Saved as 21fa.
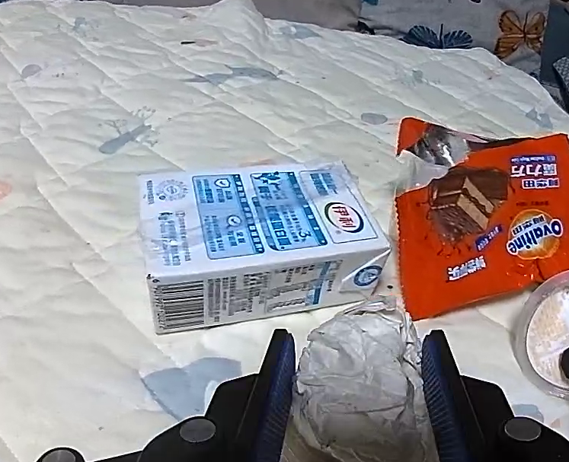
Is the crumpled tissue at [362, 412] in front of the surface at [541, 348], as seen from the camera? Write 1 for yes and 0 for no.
1
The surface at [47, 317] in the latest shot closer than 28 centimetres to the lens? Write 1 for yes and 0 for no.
1
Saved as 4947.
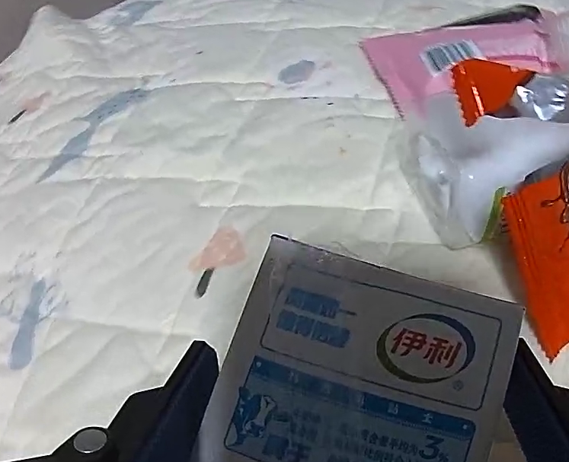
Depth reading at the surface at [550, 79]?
13 centimetres.
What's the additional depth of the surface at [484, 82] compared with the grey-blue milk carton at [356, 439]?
5 centimetres.
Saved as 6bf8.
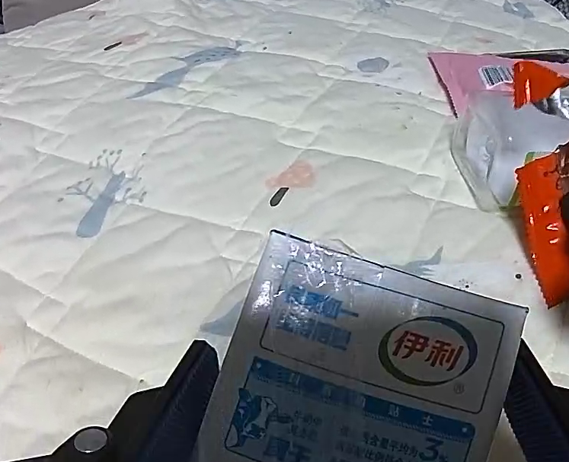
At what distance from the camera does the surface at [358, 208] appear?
22 centimetres.
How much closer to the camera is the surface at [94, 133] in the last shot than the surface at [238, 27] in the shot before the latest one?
5 centimetres.
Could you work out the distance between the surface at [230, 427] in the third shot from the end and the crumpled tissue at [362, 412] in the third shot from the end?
3 centimetres.
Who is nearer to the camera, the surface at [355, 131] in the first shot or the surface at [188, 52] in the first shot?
The surface at [355, 131] in the first shot.
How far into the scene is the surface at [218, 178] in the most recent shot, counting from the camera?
23 centimetres.
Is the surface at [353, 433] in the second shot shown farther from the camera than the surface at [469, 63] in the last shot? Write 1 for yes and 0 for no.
0
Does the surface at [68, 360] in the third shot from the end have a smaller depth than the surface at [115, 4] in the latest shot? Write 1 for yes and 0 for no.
1
